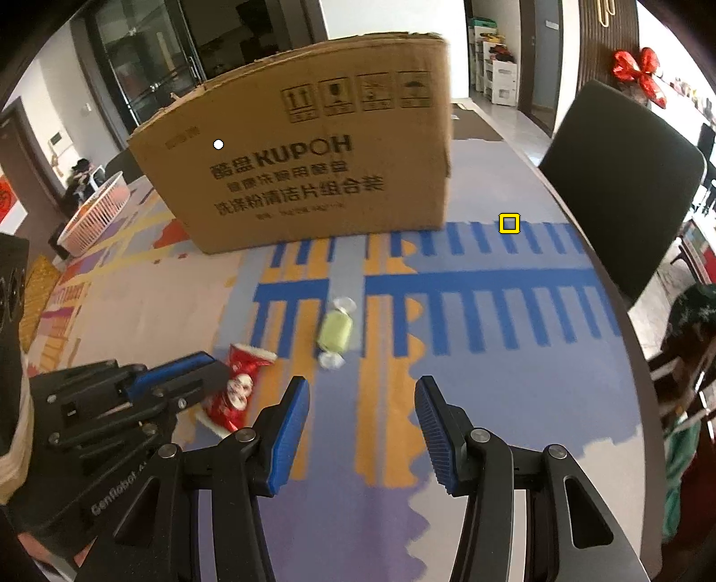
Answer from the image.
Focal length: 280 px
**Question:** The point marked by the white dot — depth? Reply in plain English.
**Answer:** It's 14 centimeters away.

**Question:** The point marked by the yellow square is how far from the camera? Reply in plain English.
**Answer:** Approximately 21 centimeters.

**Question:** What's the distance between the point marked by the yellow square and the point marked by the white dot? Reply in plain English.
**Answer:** It comes to 23 centimeters.

